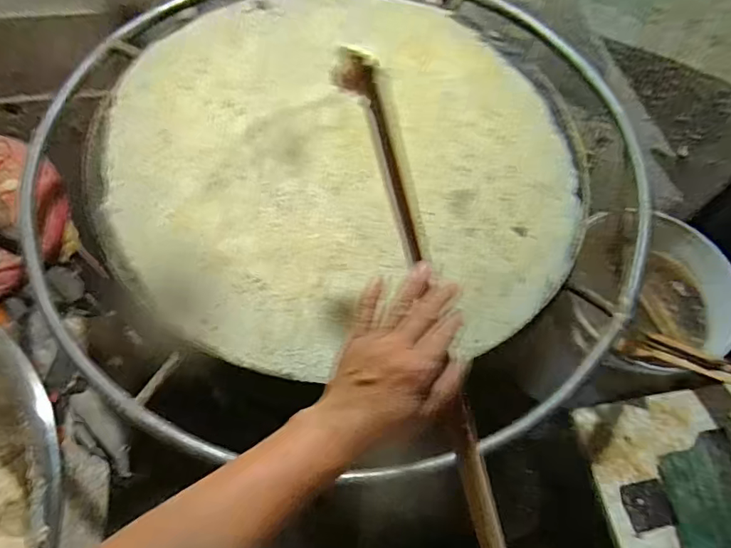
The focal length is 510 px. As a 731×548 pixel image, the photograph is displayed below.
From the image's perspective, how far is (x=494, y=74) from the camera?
2.593 feet

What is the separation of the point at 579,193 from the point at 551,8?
1.466 ft

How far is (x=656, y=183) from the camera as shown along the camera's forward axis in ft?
3.274

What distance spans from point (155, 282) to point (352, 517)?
0.859 m

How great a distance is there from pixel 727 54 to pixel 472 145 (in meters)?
0.462

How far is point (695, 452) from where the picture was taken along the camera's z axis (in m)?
0.710

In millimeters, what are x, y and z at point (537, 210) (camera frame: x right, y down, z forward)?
(213, -76, 668)

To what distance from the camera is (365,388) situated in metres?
0.368

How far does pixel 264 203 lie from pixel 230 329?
0.169 meters

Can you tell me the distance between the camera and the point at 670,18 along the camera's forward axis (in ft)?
2.937

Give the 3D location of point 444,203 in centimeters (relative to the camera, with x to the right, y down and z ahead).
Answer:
(9.6, -8.5, 65.9)

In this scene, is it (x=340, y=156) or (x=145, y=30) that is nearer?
(x=340, y=156)

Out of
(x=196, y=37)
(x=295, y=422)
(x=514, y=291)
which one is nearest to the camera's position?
(x=295, y=422)

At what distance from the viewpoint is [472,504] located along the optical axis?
0.422m

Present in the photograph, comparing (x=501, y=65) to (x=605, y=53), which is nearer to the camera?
(x=501, y=65)

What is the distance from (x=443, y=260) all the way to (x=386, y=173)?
0.613ft

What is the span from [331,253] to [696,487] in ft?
1.878

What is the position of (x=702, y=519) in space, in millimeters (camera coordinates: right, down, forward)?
(429, 317, 654)

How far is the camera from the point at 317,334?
0.552 meters

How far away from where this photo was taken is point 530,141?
2.379 feet

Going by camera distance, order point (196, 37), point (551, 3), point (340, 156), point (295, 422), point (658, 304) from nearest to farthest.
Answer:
point (295, 422), point (340, 156), point (196, 37), point (658, 304), point (551, 3)

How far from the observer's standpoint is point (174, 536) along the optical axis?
28.7cm
